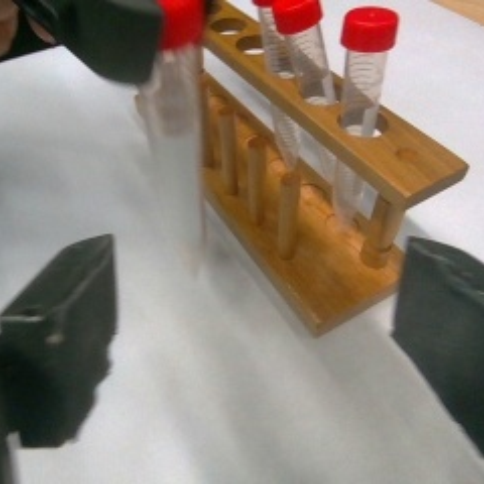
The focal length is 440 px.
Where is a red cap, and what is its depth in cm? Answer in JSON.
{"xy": [370, 31], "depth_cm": 16.5}
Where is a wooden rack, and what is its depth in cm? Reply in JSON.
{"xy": [331, 267], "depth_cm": 23.6}
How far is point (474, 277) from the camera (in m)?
0.079
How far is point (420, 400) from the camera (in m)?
0.204
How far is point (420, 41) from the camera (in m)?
0.409
